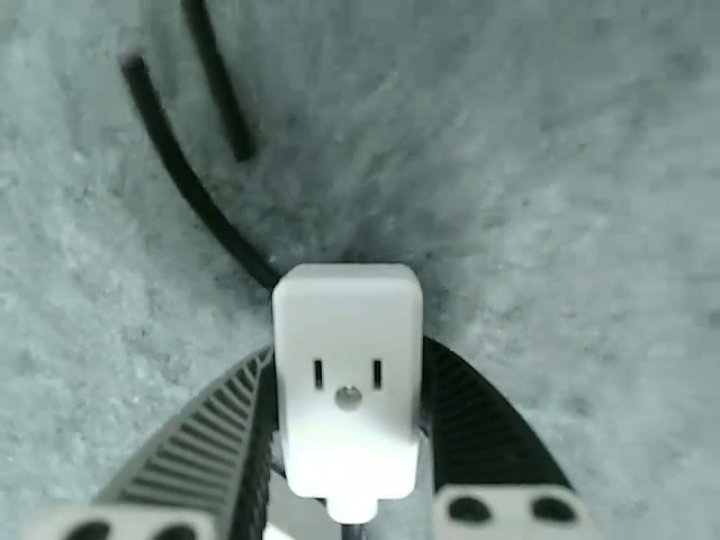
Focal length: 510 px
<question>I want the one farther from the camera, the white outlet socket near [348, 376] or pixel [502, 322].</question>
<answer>Pixel [502, 322] is the more distant one.</answer>
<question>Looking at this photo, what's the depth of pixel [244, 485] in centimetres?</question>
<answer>Looks like 8.6 centimeters.</answer>
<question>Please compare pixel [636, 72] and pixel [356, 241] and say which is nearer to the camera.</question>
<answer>The nearer one is pixel [636, 72].</answer>
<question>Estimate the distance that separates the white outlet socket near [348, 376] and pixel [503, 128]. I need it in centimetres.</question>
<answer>The distance is about 6.4 centimeters.</answer>
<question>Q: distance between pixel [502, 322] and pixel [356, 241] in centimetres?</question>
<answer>I'd say 4.3 centimeters.</answer>
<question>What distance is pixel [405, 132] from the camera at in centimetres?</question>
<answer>11.5 centimeters or so.</answer>
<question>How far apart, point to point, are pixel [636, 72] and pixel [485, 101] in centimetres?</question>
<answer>Just about 3.0 centimeters.</answer>
